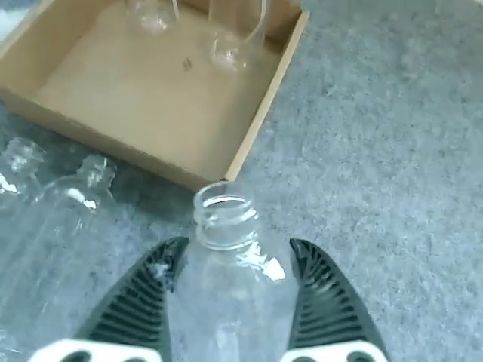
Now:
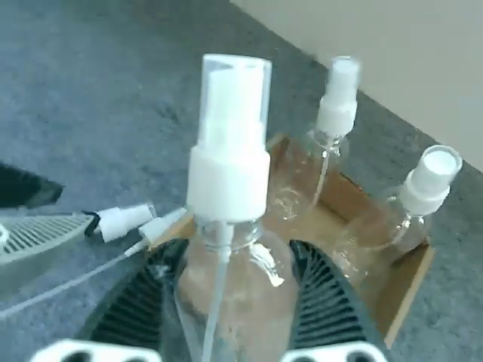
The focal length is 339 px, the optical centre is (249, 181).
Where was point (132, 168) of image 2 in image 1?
out of view
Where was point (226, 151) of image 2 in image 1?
out of view
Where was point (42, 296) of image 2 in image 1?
out of view
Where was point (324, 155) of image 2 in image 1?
out of view
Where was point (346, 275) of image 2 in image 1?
[233, 72]
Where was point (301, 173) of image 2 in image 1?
out of view
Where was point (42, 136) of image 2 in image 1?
out of view
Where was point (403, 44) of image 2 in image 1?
out of view
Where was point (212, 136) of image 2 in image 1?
moved
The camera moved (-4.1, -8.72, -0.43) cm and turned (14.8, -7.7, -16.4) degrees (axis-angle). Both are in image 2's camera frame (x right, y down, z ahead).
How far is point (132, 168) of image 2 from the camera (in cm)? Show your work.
In image 1: out of view, so can't triangulate
Depth ≈ 29.5 cm
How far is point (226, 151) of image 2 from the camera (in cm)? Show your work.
In image 1: out of view, so can't triangulate
Depth ≈ 8.6 cm
